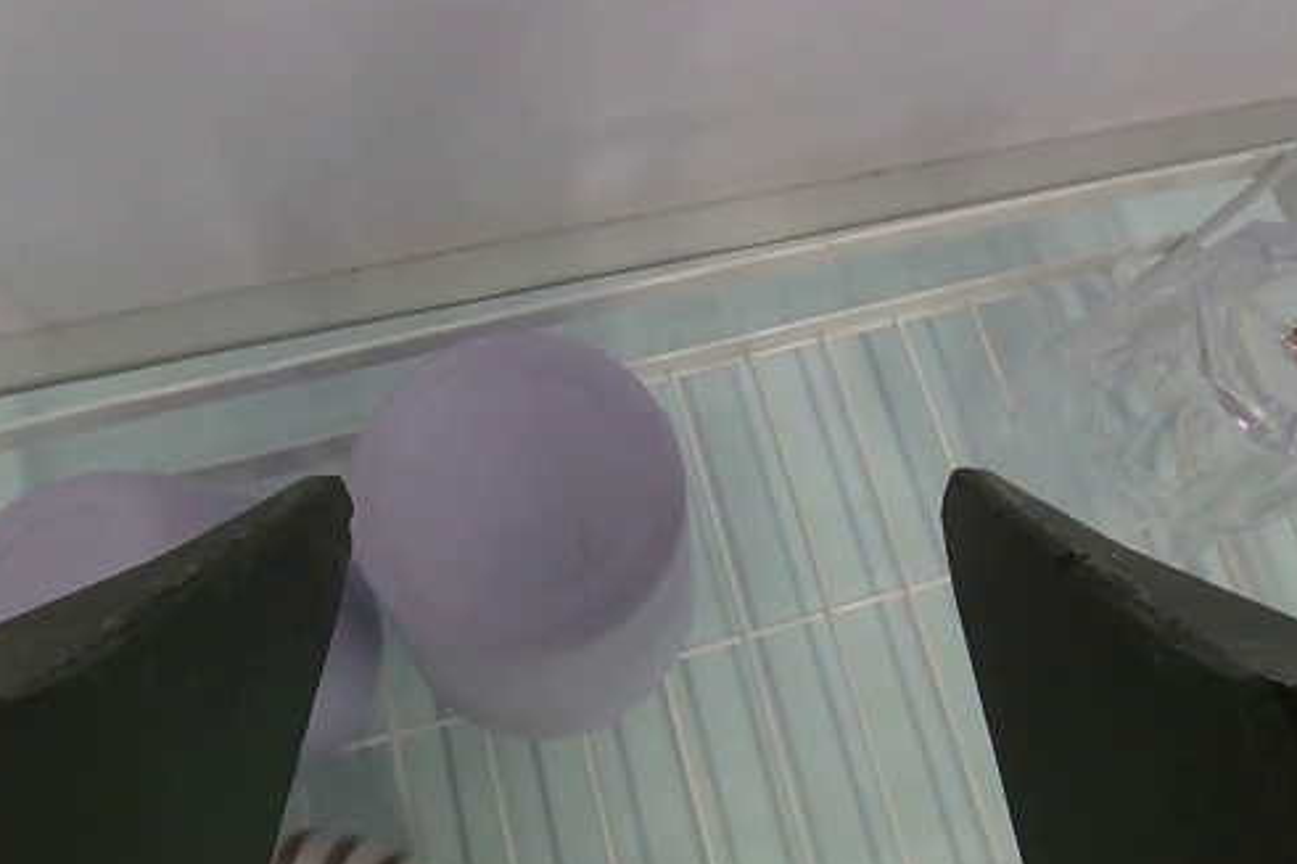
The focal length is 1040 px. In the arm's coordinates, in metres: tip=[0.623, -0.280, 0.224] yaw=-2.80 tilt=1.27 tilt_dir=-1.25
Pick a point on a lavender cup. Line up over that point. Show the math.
Lavender cup: pixel (521, 556)
Spot straight below the gripper: (631, 555)
Error right in the picture ~ -0.019 m
Error up in the picture ~ -0.001 m
Picture right, in the arm's axes = (cos(yaw), sin(yaw)) = (cos(-2.80), sin(-2.80)) = (-0.942, -0.335)
Picture up, in the arm's axes = (-sin(yaw), cos(yaw)) = (0.335, -0.942)
Move = error right * picture right + error up * picture up = -0.019 * (-0.942, -0.335) + (-0.001) * (0.335, -0.942) = (0.018, 0.007) m
New position = tip + move = (0.623, -0.280) + (0.018, 0.007) = (0.641, -0.273) m
Distance to move = sqrt(0.018**2 + 0.007**2) = 0.019 m
Already lined up (within 0.02 m)? 0.019 < 0.02, so yes
